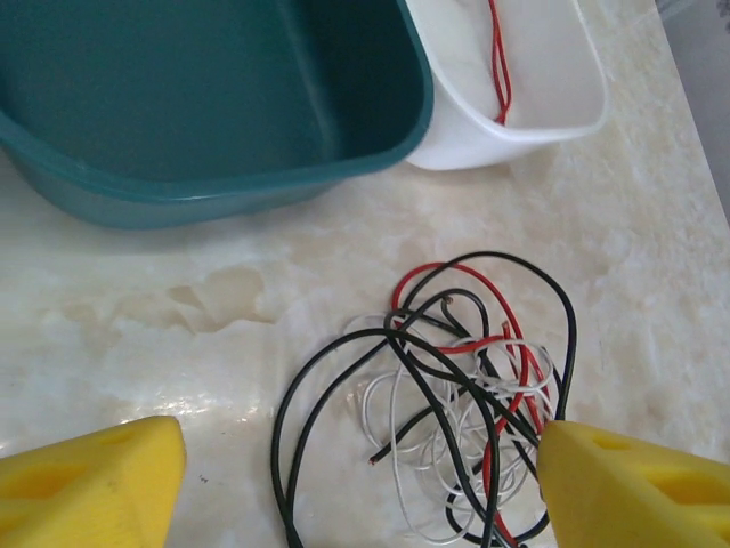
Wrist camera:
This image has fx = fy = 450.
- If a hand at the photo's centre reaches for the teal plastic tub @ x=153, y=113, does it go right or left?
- Left
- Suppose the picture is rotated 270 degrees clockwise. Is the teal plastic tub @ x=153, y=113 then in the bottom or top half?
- Bottom
